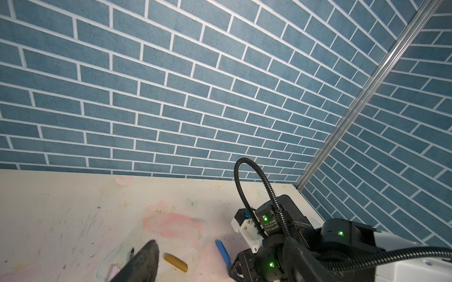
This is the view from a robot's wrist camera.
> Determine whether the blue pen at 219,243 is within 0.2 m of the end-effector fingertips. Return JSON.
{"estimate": false}
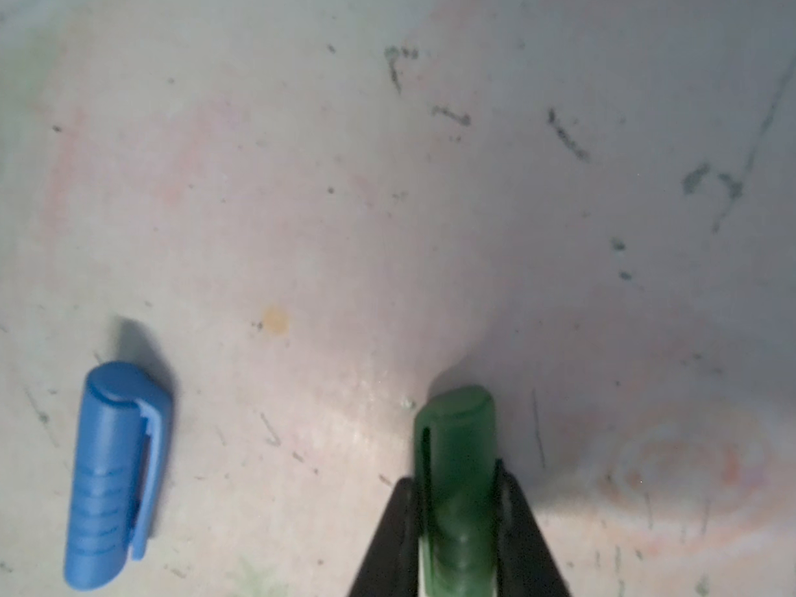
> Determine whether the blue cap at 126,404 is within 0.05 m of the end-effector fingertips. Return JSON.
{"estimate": false}
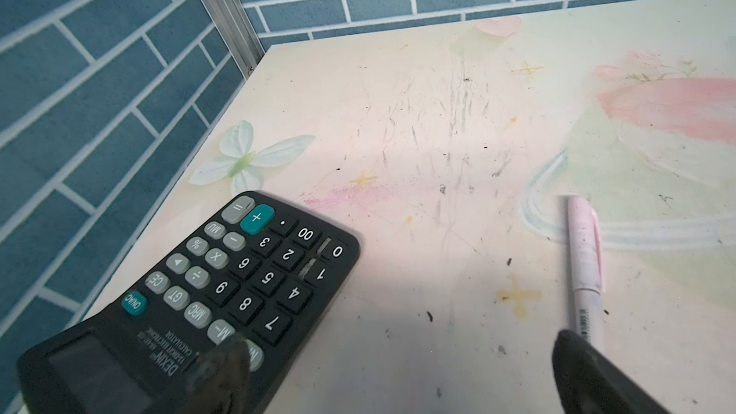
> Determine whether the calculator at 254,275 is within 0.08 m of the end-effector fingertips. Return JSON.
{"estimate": false}
